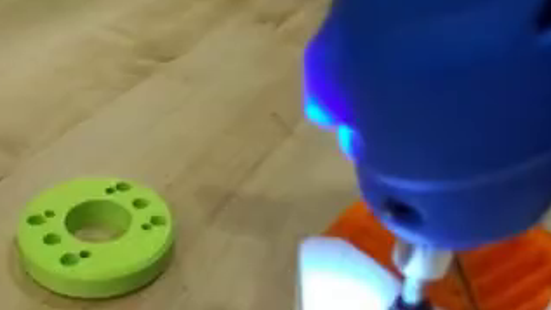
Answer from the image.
Can the camera see the table right now?
Answer:
yes
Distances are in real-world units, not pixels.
The point at (120, 65) from the point at (232, 74), distance? A rough figure will do.
Answer:
97 mm
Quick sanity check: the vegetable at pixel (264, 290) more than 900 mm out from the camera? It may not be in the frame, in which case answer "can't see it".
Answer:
can't see it
